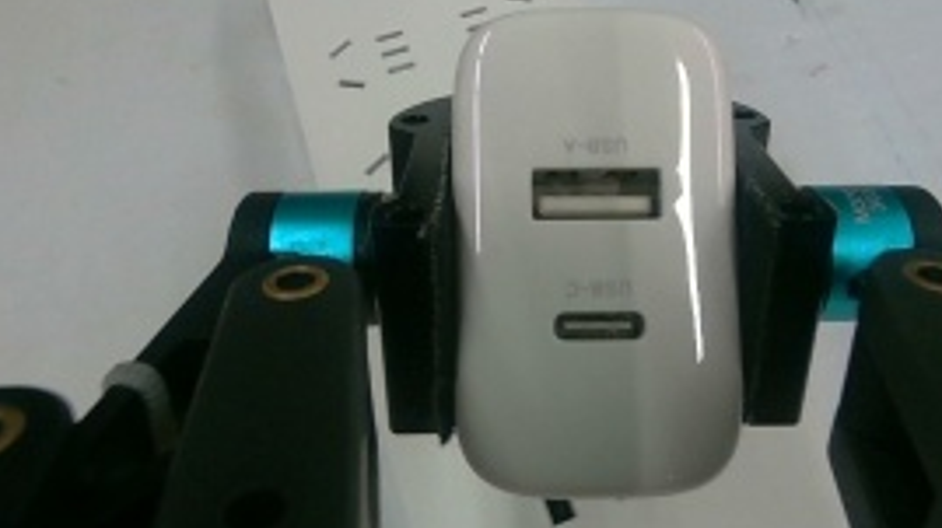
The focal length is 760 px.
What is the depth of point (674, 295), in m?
0.10
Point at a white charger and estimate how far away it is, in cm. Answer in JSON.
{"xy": [600, 375], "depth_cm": 9.5}
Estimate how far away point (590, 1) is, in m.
0.26
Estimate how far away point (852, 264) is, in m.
0.09
